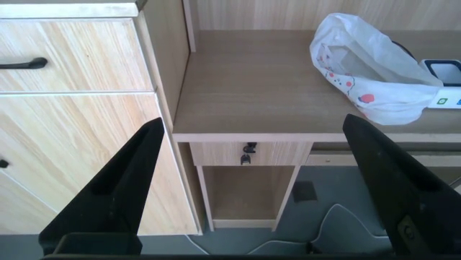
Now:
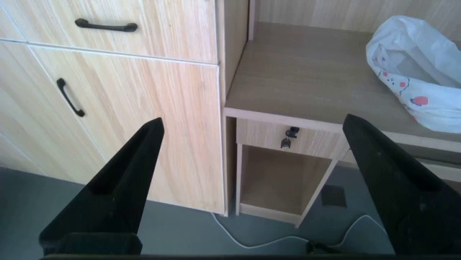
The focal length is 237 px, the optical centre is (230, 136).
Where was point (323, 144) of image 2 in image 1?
[283, 153]
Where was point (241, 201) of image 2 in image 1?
[213, 218]
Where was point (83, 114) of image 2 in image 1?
[6, 164]
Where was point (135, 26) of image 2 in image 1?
[44, 60]
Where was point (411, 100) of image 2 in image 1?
[359, 98]
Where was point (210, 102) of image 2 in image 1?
hidden
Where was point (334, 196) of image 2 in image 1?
[304, 192]
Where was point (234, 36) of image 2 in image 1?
[171, 54]
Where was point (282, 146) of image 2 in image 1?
[242, 162]
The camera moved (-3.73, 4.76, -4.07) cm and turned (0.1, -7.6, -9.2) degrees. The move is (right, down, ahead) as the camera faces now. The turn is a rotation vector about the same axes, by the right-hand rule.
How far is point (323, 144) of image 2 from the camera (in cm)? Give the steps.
Same point in image 1: (283, 153)
Lens distortion: small
Corrected for the turn = (283, 153) rotated by (-0.1, 7.6, 9.2) degrees = (313, 165)
Parallax in y = 165 - 144 = 21 px
Pixels from centre = 165 - 136 = 29 px
Depth = (focal length * move down - pixels from centre * move ahead) / parallax = (237 * 4.76 - 29 * (-4.07)) / 21 = (1128.12 - (-118.03)) / 21 = 1246.15 / 21 = 59.3 cm
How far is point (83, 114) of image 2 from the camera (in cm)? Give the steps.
Same point in image 1: (6, 164)
Lens distortion: small
Corrected for the turn = (6, 164) rotated by (-0.1, 7.6, 9.2) degrees = (58, 131)
Parallax in x = 58 - 83 = -25 px
Pixels from centre = 58 - 230 = -172 px
Depth = (focal length * move right - pixels from centre * move ahead) / parallax = (237 * (-3.73) - (-172) * (-4.07)) / (-25) = (-884.01 - 700.04) / (-25) = -1584.05 / (-25) = 63.4 cm
